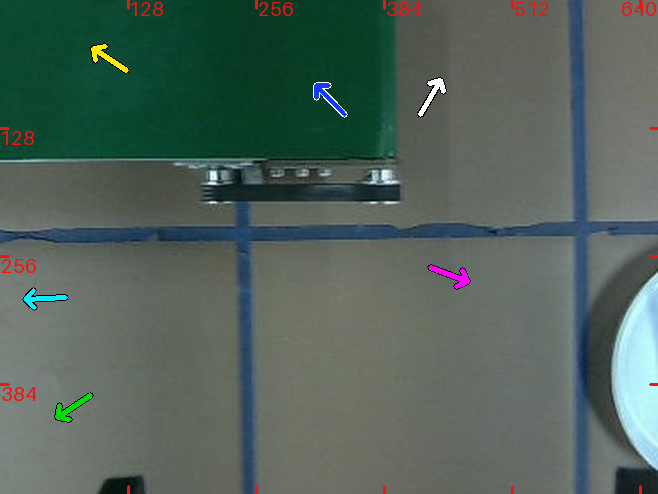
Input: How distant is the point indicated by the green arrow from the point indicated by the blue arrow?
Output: Somewhere around 29.1 cm.
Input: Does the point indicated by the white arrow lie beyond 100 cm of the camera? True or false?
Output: False
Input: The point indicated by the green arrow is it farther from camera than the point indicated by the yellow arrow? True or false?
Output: True
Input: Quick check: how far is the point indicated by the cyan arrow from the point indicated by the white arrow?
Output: 32.3 cm
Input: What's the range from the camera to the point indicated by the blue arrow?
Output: The camera is 45.1 cm from the point indicated by the blue arrow.
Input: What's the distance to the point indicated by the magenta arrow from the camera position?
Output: 54.7 cm, roughly.
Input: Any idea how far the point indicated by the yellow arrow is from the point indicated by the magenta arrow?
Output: About 29.4 cm, straight-line.
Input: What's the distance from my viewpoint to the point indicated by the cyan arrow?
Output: It's roughly 52.2 cm from the lens.
